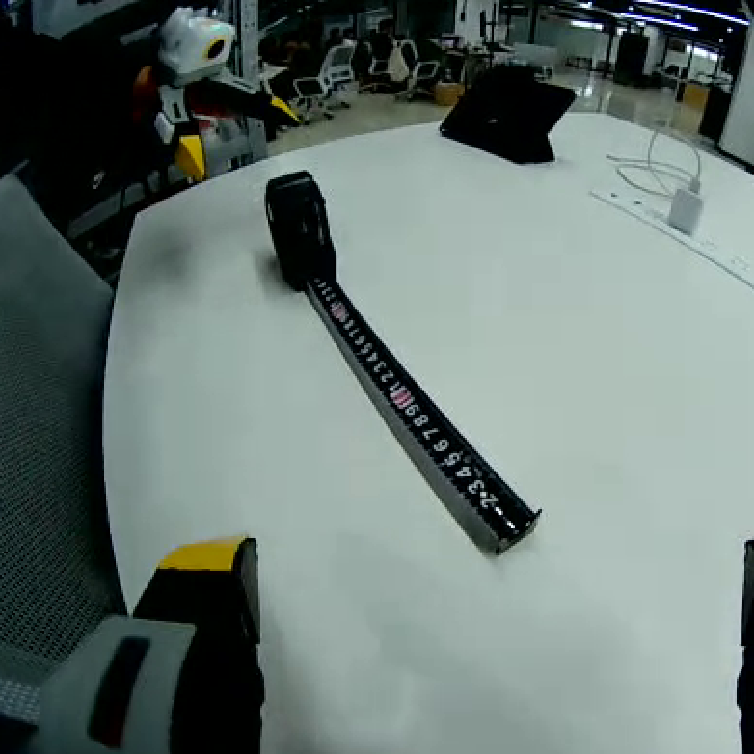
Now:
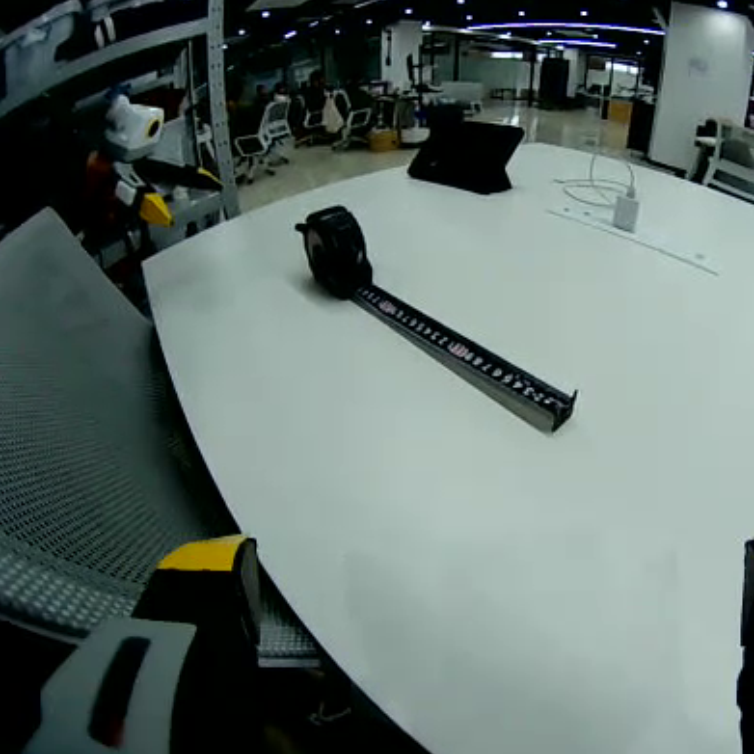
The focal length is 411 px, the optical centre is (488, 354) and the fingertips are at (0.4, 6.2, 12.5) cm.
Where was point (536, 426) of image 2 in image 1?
[476, 541]
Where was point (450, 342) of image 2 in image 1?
[395, 381]
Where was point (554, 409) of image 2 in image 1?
[504, 526]
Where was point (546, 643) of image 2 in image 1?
out of view
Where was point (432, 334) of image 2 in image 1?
[377, 364]
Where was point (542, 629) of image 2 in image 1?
out of view
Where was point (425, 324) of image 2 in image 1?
[372, 347]
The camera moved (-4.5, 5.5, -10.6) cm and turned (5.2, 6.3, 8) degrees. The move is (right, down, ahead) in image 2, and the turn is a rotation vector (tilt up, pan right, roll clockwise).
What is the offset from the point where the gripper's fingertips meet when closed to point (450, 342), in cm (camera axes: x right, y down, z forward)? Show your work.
Match in image 1: (395, 381)
Lens distortion: small
With the camera's turn undone = (395, 381) rotated by (-5.2, -6.3, -8) degrees = (352, 437)
Shift in x = 352 − 450 = -98 px
Pixels from centre = 352 − 488 = -136 px
Depth = (focal length × move right − pixels from centre × move ahead) ÷ shift = (411 × (-4.5) − (-136) × (-10.6)) ÷ (-98) = (-1849.5 − 1441.6) ÷ (-98) = -3291.1 ÷ (-98) = 33.6 cm
Right of the camera = (x − centre x) × depth ÷ focal length = (450 − 488) × 33.6 ÷ 411 = -3.1 cm
Down from the camera = (y − centre y) × depth ÷ focal length = (342 − 354) × 33.6 ÷ 411 = -1.0 cm
Offset = (right, down, depth) − fingertips = (-3.1, -1.0, 33.6) − (0.4, 6.2, 12.5) = (-3.5, -7.2, 21.1) cm
Would the fingertips close on that exact spot? no
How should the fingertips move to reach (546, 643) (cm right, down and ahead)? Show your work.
Match in image 1: out of view, so can't triangulate
Depth ≈ 16.4 cm
Right of the camera ≈ 2.9 cm
Down from the camera ≈ 14.2 cm
Offset = (right, down, depth) − fingertips = (2.9, 14.2, 16.4) − (0.4, 6.2, 12.5) = (2.5, 8.0, 3.9) cm
Would the fingertips close on that exact spot? no
